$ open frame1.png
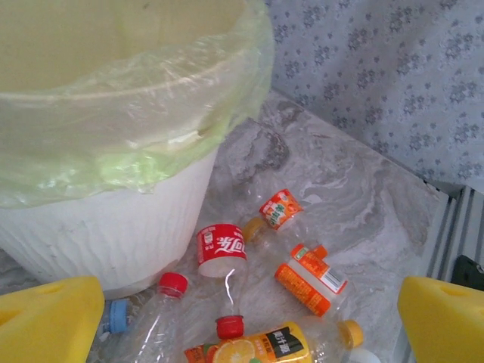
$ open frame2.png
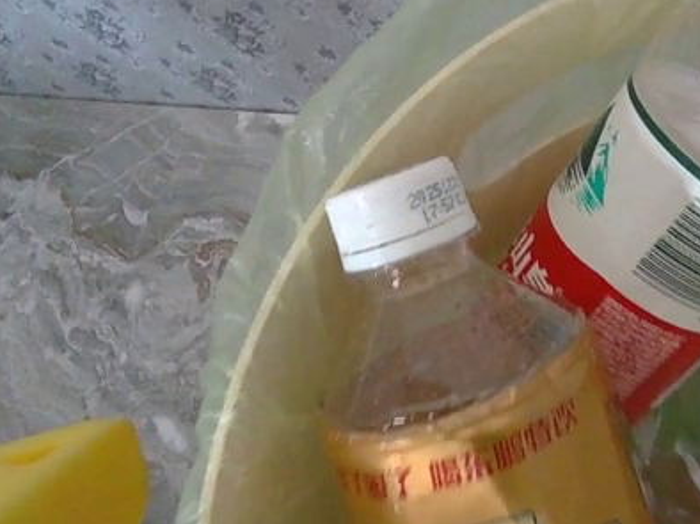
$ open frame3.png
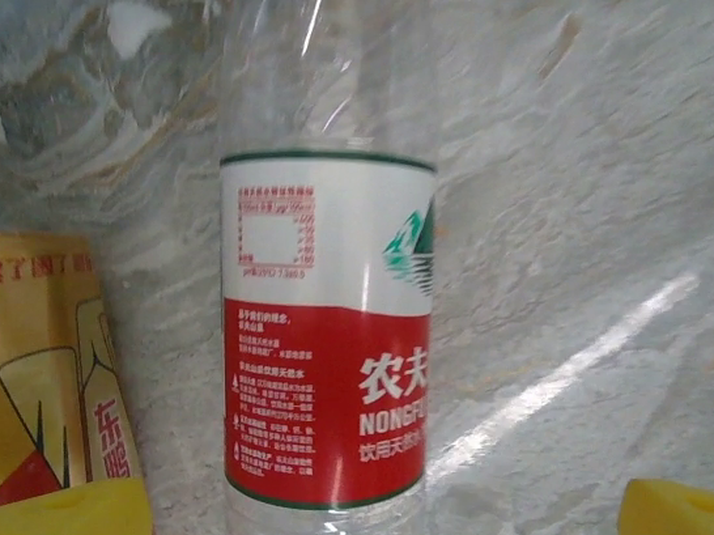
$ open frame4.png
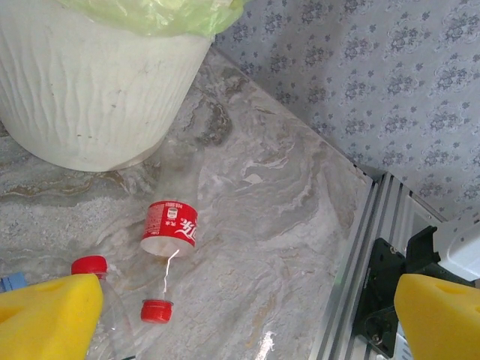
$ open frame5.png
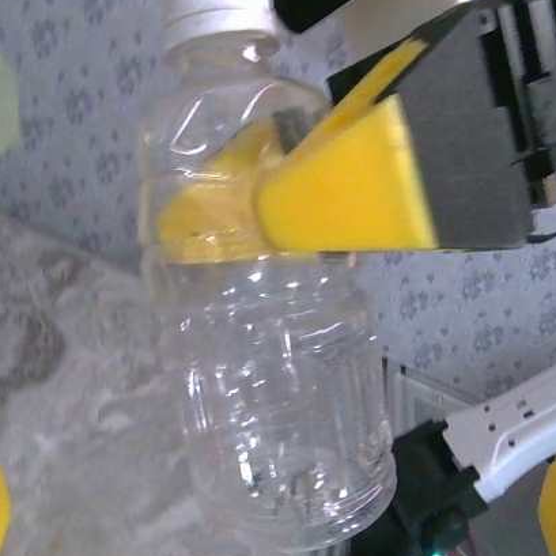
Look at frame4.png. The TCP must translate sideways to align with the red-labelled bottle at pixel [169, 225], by 3.4 in to the left.
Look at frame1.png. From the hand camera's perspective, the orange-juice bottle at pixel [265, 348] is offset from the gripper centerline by 8.2 in down.
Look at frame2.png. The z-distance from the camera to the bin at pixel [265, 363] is 5.8 in.
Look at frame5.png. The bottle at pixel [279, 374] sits 1.9 in from the gripper's fingertips.
